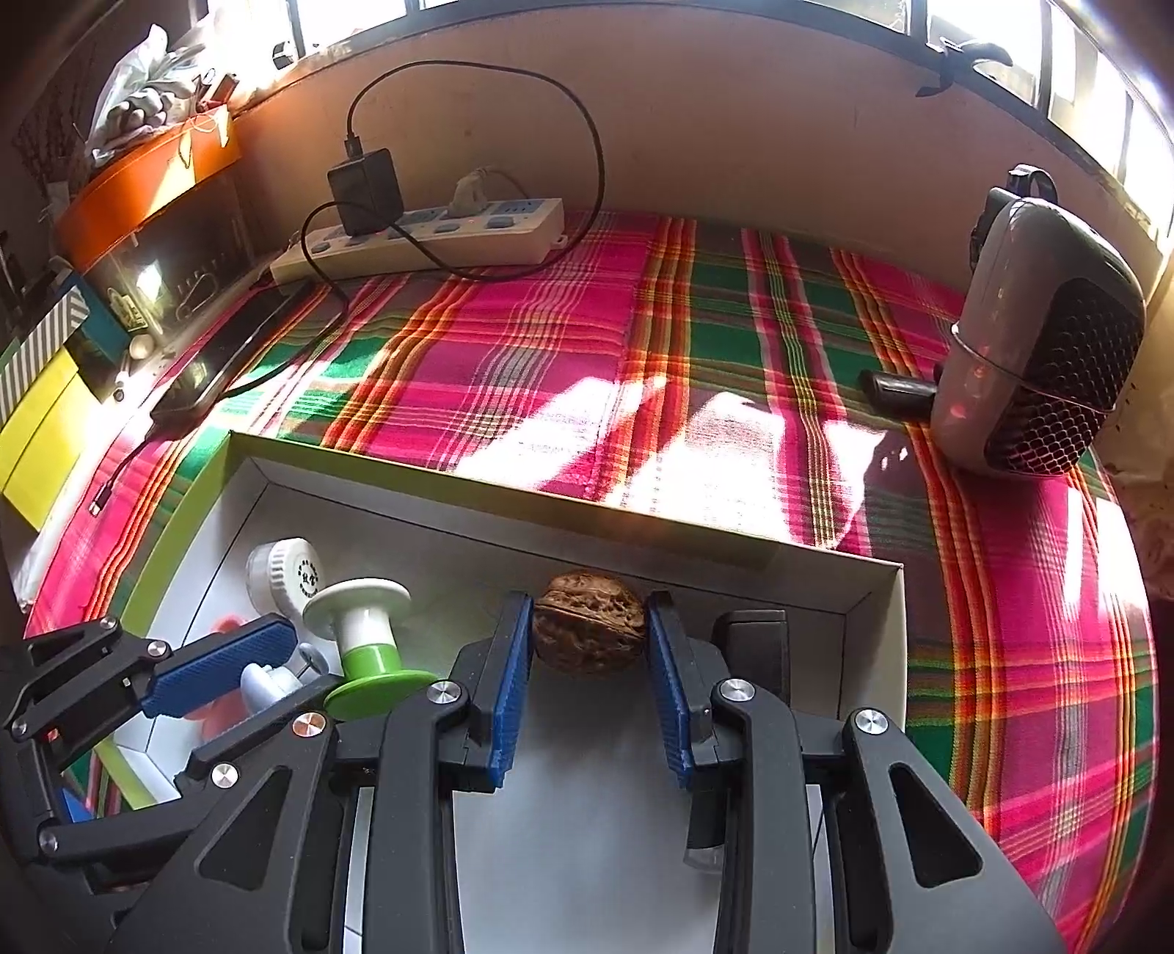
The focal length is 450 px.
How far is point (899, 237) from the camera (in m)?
0.272
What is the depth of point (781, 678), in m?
0.092
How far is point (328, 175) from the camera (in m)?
0.240
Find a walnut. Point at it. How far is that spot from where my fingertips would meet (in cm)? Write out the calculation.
Where the fingertips would meet: at (587, 616), depth ≈ 12.9 cm
Walnut: at (589, 622), depth ≈ 10.7 cm
Forward = object depth − fingertip depth = 10.7 − 12.9 = -2.2 cm
Right of the fingertips ≈ 0.0 cm
Down from the fingertips ≈ -0.5 cm
Distance = √(forward² + right² + down²) = √((-2.2)² + 0.0² + (-0.5)²) = 2.3 cm
